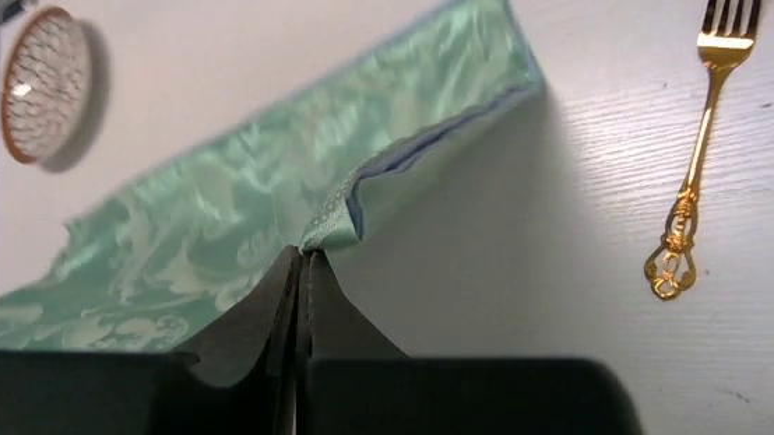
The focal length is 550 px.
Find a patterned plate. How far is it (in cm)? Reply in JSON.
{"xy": [45, 91], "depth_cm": 73.9}
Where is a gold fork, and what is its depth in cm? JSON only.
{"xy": [725, 44], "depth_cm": 31.4}
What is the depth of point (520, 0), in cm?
38.7
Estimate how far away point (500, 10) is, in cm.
39.5
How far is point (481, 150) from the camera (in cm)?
39.2
